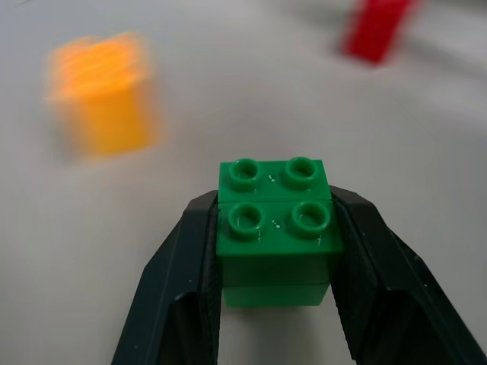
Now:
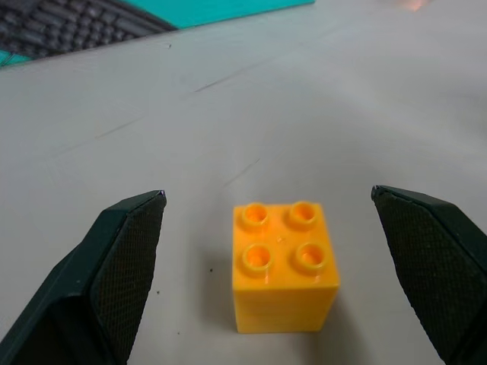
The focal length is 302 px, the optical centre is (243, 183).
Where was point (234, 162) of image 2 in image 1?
hidden
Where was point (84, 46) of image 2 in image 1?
out of view
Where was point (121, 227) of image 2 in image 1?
on the gripper
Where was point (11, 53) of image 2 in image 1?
out of view
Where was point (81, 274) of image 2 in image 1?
on the gripper
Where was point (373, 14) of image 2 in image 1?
out of view
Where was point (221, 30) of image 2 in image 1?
out of view
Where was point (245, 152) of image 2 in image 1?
hidden
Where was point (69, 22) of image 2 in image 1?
out of view
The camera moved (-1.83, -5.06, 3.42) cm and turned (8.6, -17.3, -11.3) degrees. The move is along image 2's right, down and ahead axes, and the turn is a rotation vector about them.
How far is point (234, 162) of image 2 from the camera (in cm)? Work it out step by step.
Same point in image 1: hidden, so can't triangulate
Estimated depth ≈ 18.5 cm
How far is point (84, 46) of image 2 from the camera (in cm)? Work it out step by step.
Same point in image 1: out of view, so can't triangulate
Estimated depth ≈ 31.1 cm
